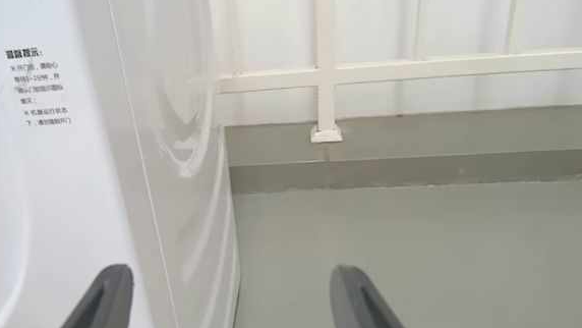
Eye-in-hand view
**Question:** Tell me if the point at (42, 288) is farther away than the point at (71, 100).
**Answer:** yes

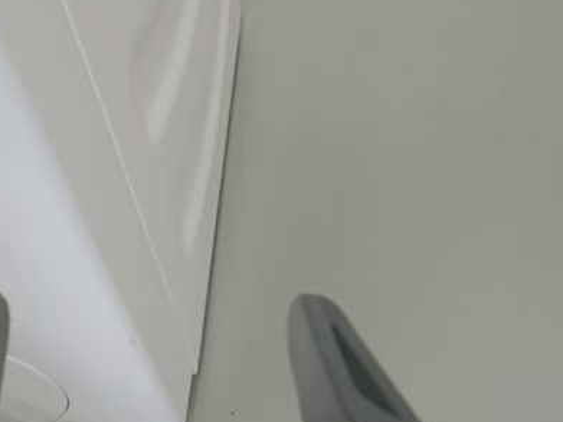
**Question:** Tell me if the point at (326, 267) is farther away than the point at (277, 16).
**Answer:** no

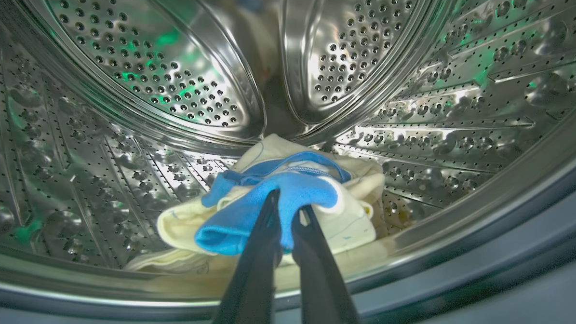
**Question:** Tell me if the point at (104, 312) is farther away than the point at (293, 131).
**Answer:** no

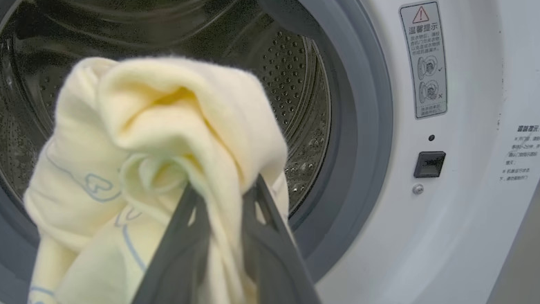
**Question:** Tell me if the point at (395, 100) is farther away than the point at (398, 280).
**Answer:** no

